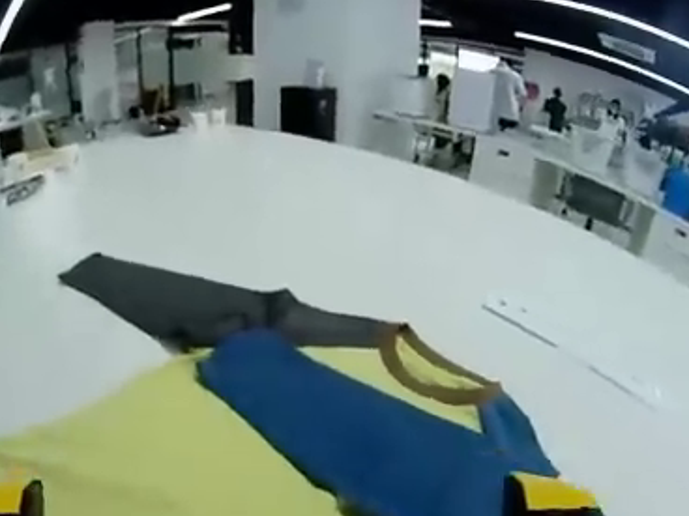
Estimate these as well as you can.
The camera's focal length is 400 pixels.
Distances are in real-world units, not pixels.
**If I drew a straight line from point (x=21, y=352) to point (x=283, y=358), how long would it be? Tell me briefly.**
Roughly 298 millimeters.

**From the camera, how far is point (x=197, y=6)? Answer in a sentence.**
It's roughly 5064 millimeters from the lens.

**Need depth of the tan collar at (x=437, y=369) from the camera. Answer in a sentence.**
The depth is 383 millimeters.

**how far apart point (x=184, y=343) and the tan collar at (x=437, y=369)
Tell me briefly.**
Looks like 261 millimeters.

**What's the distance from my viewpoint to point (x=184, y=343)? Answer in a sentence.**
It's roughly 377 millimeters from the lens.

